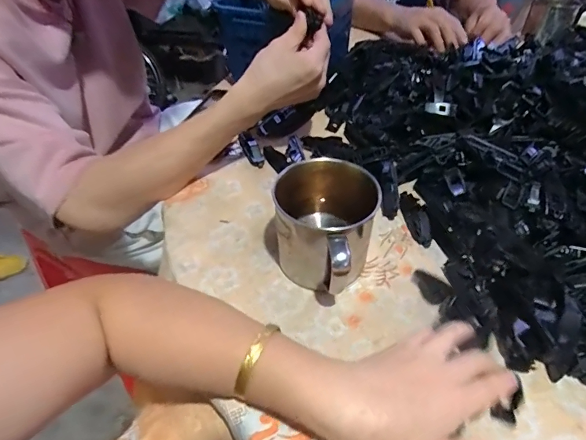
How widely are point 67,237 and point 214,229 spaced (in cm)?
44.0

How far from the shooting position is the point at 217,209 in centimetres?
46.0

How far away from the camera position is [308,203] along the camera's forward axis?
16.25 inches

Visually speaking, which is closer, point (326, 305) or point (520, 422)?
point (520, 422)

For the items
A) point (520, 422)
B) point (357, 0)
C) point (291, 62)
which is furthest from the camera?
point (357, 0)

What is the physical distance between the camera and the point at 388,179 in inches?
18.22

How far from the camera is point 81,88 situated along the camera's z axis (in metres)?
0.650

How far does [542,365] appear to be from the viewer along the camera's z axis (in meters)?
0.321

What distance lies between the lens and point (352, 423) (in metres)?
0.251

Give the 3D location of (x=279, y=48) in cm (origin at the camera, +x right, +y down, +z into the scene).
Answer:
(-1.5, -20.1, 46.8)

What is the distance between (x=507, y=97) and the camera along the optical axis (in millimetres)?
511

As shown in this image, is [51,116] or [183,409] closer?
[183,409]

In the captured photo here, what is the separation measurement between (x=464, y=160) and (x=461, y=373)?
28.1cm

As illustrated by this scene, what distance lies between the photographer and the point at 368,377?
26.3 centimetres

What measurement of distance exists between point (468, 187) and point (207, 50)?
7.119 feet

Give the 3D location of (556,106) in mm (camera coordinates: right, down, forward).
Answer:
(348, -151, 498)

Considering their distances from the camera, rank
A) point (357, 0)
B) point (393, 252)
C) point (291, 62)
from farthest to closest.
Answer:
1. point (357, 0)
2. point (291, 62)
3. point (393, 252)

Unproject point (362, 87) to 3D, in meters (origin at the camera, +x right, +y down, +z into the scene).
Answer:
(0.110, -0.209, 0.620)

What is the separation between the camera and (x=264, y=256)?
1.349ft

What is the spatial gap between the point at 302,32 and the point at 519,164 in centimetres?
30.3

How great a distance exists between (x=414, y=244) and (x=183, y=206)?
265 millimetres

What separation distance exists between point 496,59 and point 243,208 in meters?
0.462
